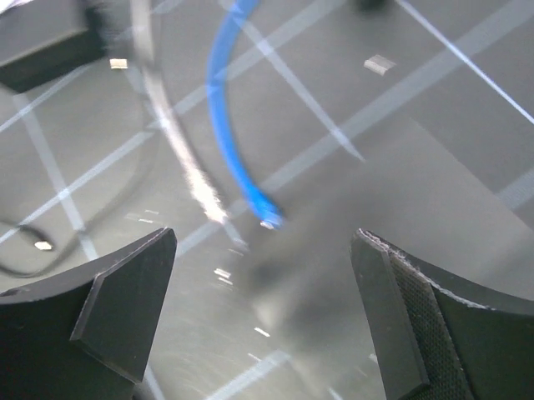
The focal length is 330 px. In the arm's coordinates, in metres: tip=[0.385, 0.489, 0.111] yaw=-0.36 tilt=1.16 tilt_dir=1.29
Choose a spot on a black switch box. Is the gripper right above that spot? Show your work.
Black switch box: pixel (48, 37)
Spot straight below the gripper: (282, 254)
Gap right in the picture ≈ -0.202 m
Gap up in the picture ≈ 0.188 m
Picture right, in the arm's axes = (cos(yaw), sin(yaw)) = (cos(-0.36), sin(-0.36)) = (0.936, -0.352)
Picture up, in the arm's axes = (-sin(yaw), cos(yaw)) = (0.352, 0.936)
Move = gap right · picture right + gap up · picture up = -0.202 · (0.936, -0.352) + 0.188 · (0.352, 0.936) = (-0.123, 0.247) m
New position = tip + move = (0.385, 0.489) + (-0.123, 0.247) = (0.262, 0.736) m
Distance to move = √((-0.123)² + 0.247²) = 0.276 m
Lined up (within 0.02 m)? 0.276 ≥ 0.02, so no
